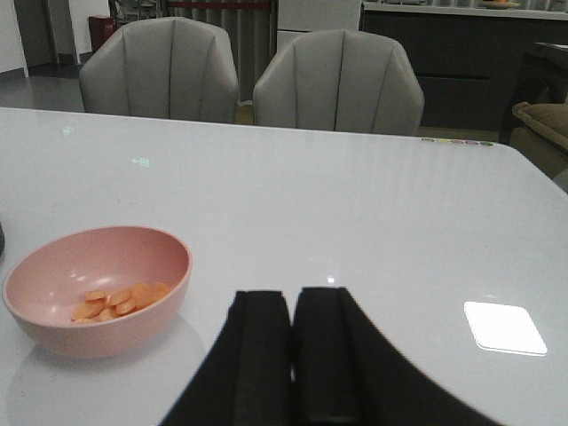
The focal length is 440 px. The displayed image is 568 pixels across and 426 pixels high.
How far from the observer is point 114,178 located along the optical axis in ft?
2.093

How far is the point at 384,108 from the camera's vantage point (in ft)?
3.830

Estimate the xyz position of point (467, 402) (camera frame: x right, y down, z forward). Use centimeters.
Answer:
(12.9, 13.9, 30.6)

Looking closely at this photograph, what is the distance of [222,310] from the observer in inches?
15.04

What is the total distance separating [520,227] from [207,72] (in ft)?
3.165

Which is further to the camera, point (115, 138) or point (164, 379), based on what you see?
point (115, 138)

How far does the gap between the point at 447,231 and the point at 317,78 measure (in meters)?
0.800

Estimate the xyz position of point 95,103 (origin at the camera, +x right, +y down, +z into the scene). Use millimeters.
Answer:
(-533, -284, 1260)

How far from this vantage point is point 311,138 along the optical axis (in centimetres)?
83.1

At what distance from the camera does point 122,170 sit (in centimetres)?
66.6

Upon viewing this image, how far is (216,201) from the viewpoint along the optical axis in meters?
0.581

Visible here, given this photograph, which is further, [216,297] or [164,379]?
[216,297]

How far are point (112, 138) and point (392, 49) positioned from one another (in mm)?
765

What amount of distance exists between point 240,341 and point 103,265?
32.3cm

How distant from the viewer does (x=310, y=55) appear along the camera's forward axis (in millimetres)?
1214

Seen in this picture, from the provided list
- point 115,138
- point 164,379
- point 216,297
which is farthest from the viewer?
point 115,138

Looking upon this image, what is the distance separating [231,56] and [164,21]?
0.246m

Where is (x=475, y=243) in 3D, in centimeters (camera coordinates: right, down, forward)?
(22.1, 4.7, 50.1)

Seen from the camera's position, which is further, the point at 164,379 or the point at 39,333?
the point at 164,379

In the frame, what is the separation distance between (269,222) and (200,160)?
23.6cm

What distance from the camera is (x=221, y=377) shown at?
0.079 meters

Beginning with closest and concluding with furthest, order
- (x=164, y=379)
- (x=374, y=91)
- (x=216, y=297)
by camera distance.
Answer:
(x=164, y=379) → (x=216, y=297) → (x=374, y=91)

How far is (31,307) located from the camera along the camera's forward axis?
32.2 centimetres
